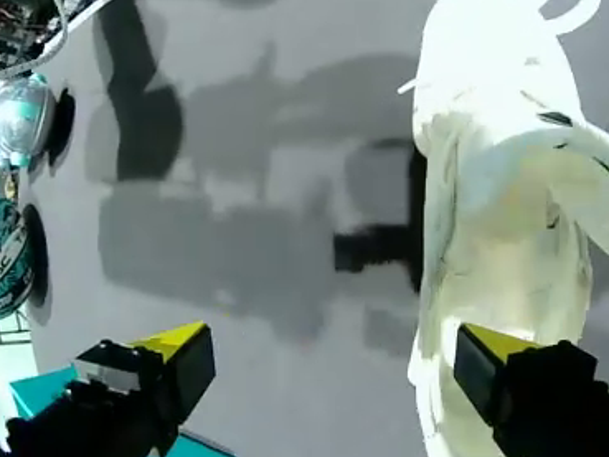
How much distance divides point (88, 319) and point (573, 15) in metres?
0.656

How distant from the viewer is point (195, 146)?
0.319 metres

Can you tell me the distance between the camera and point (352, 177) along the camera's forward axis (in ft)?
0.825

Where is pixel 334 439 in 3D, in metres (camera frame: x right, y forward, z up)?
(0.020, 0.268, -0.187)

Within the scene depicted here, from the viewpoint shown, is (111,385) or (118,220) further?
(118,220)

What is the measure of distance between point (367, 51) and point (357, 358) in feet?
0.781

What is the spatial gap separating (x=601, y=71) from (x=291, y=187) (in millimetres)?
259

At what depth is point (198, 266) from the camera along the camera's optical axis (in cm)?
32.1

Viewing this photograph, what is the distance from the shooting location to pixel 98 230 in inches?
15.94

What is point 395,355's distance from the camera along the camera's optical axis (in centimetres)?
24.3

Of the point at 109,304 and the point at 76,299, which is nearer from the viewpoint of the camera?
the point at 109,304

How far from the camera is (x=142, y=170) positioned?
35.7cm

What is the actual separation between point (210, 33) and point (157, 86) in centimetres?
8.7

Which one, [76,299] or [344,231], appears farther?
[76,299]

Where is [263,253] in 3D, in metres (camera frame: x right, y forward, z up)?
(-0.034, 0.288, -0.021)

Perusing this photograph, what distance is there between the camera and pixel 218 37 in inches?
12.12

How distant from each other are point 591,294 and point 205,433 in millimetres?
396

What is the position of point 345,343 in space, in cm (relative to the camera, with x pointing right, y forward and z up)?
(3.0, 26.0, -9.0)

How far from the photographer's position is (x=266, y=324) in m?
0.290

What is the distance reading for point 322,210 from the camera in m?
0.263

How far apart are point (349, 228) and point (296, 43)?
163mm

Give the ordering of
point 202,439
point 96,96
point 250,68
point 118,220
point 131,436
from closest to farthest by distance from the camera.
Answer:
point 131,436 < point 250,68 < point 202,439 < point 118,220 < point 96,96

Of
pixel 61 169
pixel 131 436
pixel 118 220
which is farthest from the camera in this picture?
pixel 61 169
